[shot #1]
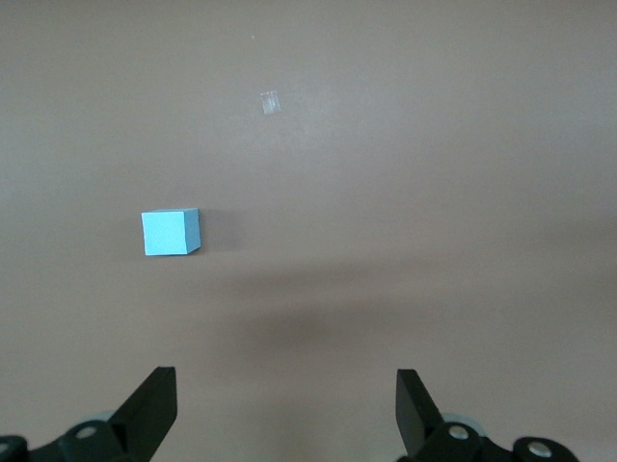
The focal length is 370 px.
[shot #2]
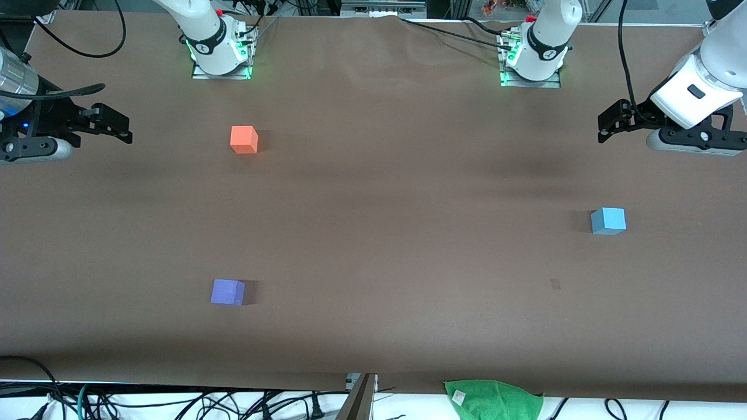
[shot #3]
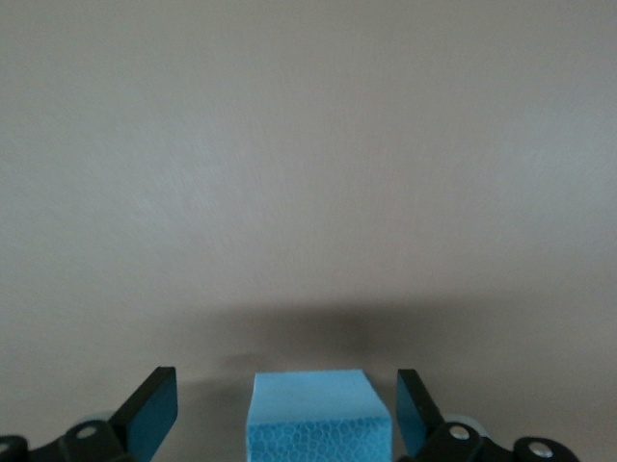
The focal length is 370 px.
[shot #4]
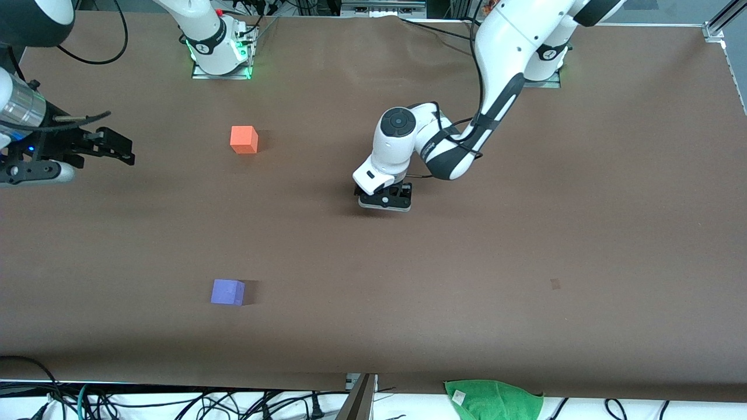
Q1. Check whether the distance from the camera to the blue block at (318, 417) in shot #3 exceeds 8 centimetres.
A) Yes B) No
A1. A

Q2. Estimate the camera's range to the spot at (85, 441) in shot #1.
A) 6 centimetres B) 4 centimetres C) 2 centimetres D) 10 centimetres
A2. D

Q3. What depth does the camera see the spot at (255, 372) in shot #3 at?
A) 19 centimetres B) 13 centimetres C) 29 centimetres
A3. A

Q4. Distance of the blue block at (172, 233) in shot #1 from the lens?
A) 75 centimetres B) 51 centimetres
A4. B

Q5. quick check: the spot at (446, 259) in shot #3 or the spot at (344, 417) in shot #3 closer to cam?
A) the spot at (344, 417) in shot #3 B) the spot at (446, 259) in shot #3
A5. A

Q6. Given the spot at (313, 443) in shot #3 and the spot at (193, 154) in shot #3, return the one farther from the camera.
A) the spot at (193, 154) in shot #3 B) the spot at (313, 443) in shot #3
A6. A

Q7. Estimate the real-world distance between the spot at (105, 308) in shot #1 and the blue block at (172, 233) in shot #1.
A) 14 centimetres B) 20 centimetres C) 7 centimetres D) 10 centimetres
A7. B

